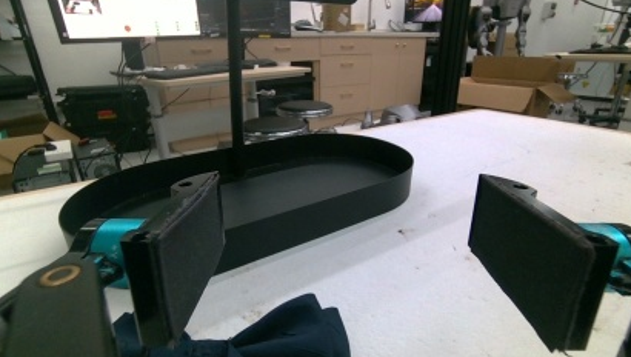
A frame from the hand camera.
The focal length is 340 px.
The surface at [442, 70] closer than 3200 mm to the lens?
Yes.
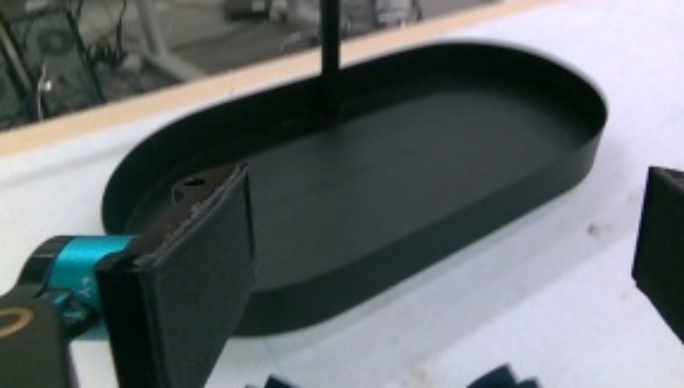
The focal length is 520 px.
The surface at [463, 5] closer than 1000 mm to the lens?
No.
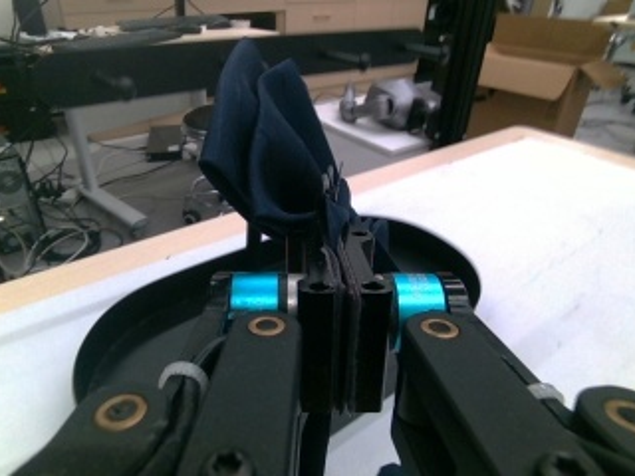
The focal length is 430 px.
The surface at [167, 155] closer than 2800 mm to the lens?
Yes.
